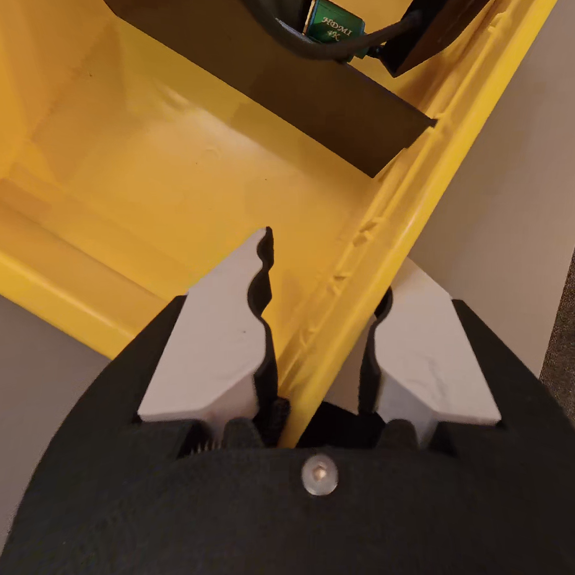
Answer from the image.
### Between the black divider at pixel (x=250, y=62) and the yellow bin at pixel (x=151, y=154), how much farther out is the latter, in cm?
4.3 centimeters.

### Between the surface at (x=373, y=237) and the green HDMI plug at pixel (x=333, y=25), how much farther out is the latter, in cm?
2.9 centimeters.

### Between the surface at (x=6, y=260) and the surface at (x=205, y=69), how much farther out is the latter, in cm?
2.9 centimeters.

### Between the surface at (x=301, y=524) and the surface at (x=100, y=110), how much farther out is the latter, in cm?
13.8 centimeters.

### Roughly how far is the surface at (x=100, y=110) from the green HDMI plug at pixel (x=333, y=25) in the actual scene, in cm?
14.1 centimeters.

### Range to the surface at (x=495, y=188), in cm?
17.7 centimeters.

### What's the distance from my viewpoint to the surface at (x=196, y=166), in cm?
18.4 centimeters.

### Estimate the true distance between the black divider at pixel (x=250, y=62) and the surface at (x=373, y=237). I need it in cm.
10.7 centimeters.

